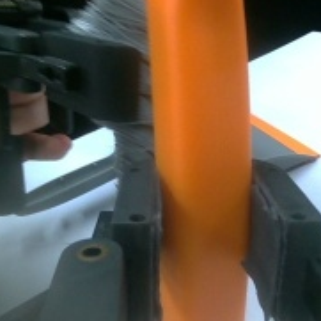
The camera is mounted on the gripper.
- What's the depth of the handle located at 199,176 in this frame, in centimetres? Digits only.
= 8.2
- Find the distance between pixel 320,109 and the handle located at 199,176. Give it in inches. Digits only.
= 13.2
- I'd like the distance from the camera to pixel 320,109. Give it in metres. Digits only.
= 0.378
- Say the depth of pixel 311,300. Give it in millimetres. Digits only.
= 72
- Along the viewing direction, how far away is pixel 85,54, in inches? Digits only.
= 4.5
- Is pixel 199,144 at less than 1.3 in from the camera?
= no
